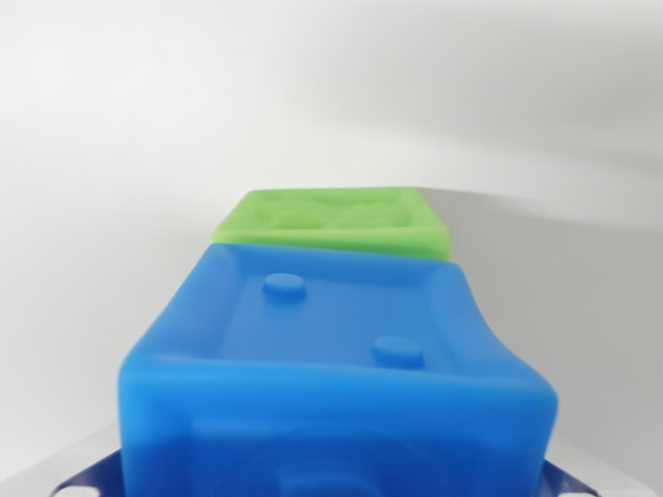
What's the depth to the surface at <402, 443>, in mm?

73

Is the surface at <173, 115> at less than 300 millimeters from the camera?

Yes.

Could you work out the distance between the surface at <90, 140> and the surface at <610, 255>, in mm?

165

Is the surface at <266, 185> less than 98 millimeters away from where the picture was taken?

No.

